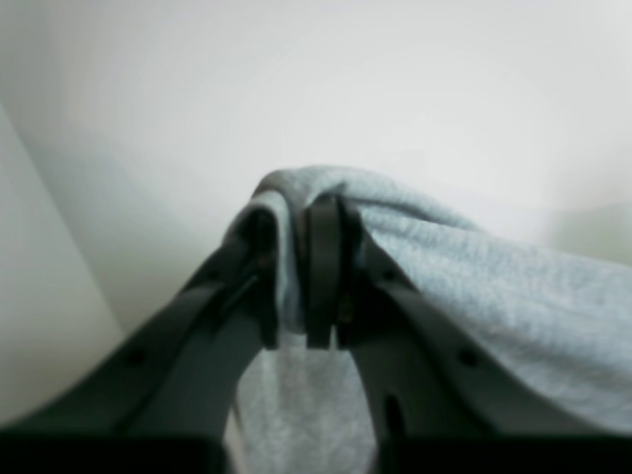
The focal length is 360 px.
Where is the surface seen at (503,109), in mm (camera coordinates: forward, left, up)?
(413, -213, 145)

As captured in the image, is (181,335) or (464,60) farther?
(464,60)

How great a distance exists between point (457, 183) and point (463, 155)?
3.4cm

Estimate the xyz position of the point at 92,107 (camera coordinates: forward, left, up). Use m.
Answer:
(0.413, 0.263, 0.152)

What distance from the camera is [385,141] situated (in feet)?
1.39

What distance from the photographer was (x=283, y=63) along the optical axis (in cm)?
39.7

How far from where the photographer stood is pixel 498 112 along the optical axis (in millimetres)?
414

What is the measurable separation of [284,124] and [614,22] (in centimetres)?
36.8

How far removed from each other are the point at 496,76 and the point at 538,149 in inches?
3.94

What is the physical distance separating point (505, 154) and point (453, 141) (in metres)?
0.07

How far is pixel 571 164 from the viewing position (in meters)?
0.43

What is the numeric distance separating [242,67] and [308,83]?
75 millimetres

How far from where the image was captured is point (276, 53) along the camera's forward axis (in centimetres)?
39.4

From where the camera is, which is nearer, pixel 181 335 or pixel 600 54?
pixel 181 335

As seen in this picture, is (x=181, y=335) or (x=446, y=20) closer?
(x=181, y=335)

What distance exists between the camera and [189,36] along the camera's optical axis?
0.39 metres

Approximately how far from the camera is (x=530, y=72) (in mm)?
399

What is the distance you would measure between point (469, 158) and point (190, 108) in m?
0.33

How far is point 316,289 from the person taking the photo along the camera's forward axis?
0.10m

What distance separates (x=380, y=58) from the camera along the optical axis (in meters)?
0.40

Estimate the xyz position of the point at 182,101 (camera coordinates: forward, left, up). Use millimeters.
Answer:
(409, 154, 157)
